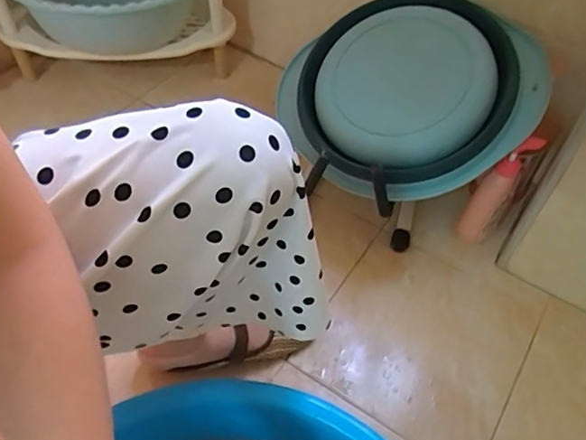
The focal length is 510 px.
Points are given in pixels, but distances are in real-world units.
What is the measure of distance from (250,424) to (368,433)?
13.0cm

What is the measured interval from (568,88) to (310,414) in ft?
2.254

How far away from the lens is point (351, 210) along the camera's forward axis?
915 mm

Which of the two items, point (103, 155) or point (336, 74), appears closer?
point (103, 155)

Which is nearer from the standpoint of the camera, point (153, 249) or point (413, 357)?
point (153, 249)

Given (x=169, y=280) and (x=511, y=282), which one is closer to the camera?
(x=169, y=280)

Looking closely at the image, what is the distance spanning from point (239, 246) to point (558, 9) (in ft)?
2.180

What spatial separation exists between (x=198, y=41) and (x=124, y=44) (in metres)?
0.143

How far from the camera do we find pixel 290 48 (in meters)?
1.146

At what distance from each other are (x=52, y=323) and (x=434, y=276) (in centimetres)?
65.2

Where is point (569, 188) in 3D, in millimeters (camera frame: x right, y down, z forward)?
(379, -43, 680)

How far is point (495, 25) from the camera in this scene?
74.4cm

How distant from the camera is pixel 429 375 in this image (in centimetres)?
73.5

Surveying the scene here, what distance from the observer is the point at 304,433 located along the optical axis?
1.799 ft

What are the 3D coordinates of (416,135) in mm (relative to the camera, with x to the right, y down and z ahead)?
(178, -120, 720)

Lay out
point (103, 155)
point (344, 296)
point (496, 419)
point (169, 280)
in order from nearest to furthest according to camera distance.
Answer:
point (103, 155) → point (169, 280) → point (496, 419) → point (344, 296)

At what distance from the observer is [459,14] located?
76.7cm

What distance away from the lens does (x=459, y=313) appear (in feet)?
2.587

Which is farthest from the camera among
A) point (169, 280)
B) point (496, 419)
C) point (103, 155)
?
point (496, 419)

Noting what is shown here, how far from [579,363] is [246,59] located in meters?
0.924

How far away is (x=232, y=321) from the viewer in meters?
0.588

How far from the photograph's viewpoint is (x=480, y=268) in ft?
2.750

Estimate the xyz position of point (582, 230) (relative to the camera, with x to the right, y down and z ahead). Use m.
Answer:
(0.418, 0.016, 0.714)
